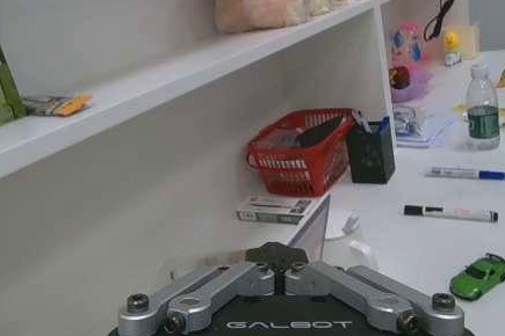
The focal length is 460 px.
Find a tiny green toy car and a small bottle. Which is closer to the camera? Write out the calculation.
Tiny green toy car: at (485, 272), depth ≈ 57.5 cm
Small bottle: at (483, 109), depth ≈ 91.9 cm
Compare the depths: 57.5 < 91.9
Answer: tiny green toy car
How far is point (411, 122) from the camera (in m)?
1.089
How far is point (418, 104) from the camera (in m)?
1.322
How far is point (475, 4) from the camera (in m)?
2.011
